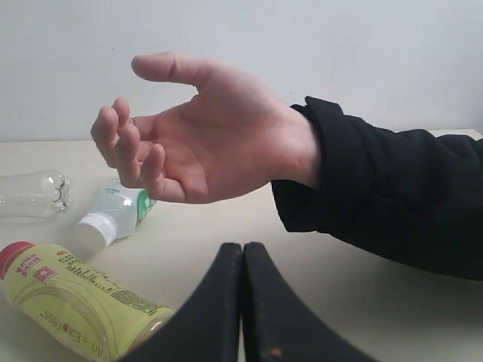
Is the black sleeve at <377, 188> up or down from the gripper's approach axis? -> Down.
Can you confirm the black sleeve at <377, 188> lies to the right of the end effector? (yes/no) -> Yes.
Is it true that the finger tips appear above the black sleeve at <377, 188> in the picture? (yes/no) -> No.
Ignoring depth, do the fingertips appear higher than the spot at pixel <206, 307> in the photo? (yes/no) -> Yes.
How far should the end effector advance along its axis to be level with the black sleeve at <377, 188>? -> About 133 mm.
